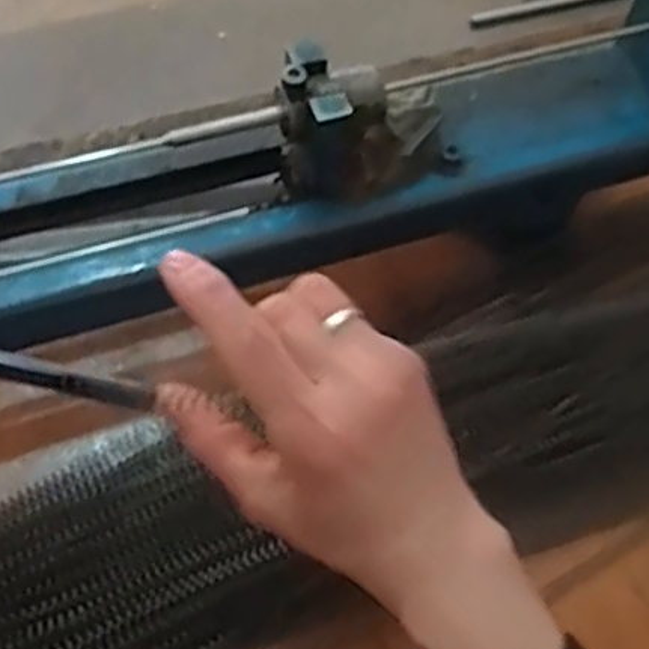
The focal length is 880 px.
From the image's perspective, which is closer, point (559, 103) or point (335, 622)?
point (335, 622)

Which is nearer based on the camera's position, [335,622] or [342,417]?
[342,417]

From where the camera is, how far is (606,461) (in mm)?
492

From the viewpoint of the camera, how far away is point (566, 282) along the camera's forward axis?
53.7 cm

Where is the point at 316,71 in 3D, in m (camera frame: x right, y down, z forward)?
(-0.003, -0.124, 0.422)

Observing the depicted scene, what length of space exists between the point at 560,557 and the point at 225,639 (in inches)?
7.01

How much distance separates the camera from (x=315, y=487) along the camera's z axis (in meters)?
0.312

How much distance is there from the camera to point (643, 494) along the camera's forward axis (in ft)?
1.596

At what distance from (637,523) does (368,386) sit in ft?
0.789

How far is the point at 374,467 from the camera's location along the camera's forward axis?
1.031 ft

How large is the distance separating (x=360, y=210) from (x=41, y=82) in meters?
0.269

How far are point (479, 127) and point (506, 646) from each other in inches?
11.05

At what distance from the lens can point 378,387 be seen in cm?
32.0

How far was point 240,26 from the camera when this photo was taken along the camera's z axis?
24.93 inches

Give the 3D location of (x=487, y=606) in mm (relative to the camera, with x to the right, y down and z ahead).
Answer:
(61, 104, 332)

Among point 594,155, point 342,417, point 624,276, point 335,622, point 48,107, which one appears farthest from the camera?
point 48,107

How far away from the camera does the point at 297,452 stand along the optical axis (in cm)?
30.6

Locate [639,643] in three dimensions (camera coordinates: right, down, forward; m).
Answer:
(0.161, 0.162, 0.454)

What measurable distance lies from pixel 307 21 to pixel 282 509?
0.429 meters

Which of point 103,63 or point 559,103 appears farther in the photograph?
point 103,63

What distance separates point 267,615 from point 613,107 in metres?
0.339

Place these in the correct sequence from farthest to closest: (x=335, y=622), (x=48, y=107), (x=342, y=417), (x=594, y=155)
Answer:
(x=48, y=107), (x=594, y=155), (x=335, y=622), (x=342, y=417)

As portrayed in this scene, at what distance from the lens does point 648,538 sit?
18.87 inches
